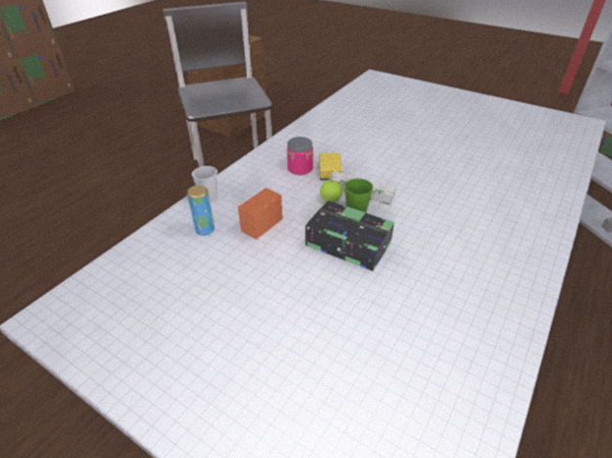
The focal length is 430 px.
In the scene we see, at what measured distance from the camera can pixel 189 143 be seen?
2.83 m

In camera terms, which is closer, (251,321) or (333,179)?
(251,321)

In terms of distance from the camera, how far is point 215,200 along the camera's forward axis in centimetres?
128.5

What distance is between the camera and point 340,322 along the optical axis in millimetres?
946

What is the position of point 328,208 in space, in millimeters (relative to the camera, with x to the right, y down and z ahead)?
(58, -53, 1139)

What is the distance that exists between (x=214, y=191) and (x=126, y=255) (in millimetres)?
303

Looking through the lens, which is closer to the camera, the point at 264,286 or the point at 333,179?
the point at 264,286

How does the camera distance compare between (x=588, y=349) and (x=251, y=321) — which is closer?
(x=251, y=321)

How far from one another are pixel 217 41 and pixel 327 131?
108.9cm

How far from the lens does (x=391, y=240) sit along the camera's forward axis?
3.710 ft

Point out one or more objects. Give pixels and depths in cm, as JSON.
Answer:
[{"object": "box", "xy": [260, 212], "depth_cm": 111.7}, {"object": "jar", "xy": [299, 155], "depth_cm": 133.4}, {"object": "cup", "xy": [208, 183], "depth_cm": 122.4}]

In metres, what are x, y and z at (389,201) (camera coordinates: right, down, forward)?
(0.242, -0.079, 1.259)

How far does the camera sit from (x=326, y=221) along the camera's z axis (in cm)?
109.9

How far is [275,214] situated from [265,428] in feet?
1.85

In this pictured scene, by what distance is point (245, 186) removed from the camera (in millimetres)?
1344

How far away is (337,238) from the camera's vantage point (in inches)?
41.60

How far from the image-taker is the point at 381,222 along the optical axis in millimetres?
1095

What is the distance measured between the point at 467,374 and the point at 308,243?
0.48m
